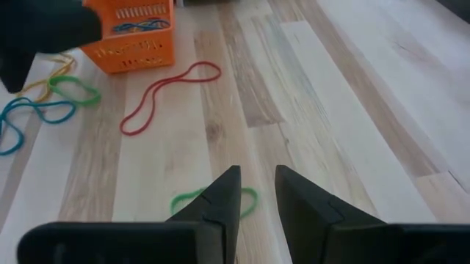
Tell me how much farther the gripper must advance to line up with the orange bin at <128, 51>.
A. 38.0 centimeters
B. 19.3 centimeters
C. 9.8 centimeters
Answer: B
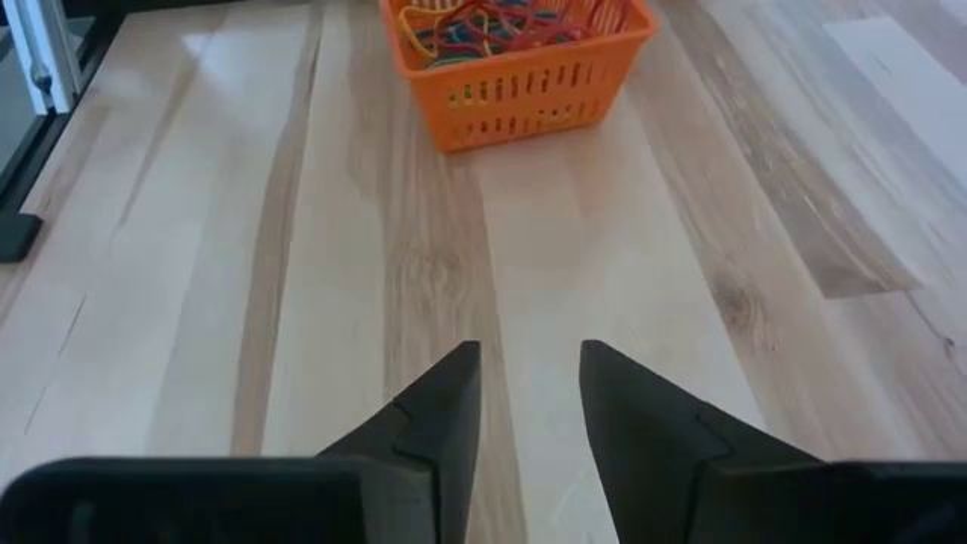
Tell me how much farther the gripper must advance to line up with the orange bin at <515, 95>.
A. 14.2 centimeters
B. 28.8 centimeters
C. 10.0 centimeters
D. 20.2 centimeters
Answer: A
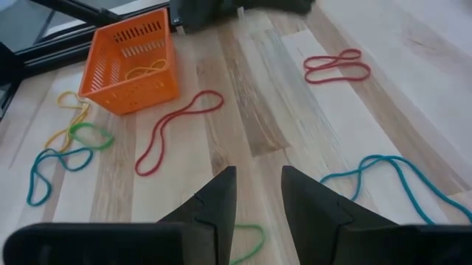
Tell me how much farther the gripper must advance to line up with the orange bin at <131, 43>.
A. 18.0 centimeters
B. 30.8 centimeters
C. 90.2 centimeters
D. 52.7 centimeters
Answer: B
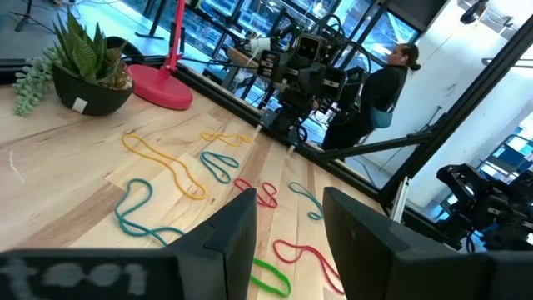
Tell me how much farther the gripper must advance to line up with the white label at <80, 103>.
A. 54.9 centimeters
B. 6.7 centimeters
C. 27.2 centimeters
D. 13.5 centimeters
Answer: C
